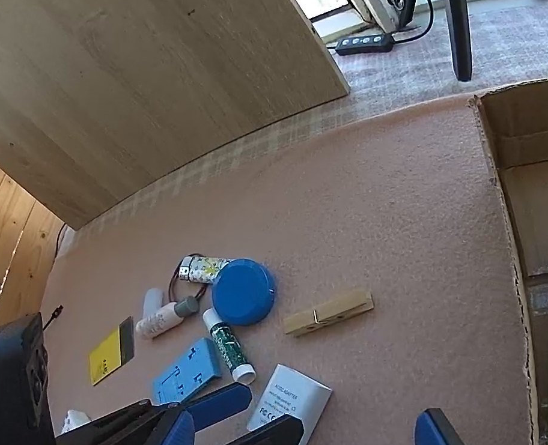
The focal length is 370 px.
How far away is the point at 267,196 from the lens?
1.094 ft

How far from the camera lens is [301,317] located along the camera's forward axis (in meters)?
0.23

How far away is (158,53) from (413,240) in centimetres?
30.9

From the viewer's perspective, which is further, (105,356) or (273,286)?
(105,356)

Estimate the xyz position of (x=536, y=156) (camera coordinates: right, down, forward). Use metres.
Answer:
(0.162, -0.053, 0.190)

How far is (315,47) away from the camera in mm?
318

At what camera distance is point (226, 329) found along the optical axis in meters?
0.27

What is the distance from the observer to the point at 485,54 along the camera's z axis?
0.28m

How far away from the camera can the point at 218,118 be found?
1.326 feet

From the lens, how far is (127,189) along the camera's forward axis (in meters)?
0.53

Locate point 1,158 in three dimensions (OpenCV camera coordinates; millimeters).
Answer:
(-464, -144, 510)

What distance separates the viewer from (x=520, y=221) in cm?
18.3

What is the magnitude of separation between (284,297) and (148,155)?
0.997 feet

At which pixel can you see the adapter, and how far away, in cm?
[291,402], 19.4 cm

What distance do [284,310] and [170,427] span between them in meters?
0.17

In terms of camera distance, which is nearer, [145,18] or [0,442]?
[0,442]

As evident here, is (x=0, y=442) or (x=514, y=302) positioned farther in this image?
(x=514, y=302)

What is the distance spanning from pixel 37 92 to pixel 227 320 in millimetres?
405
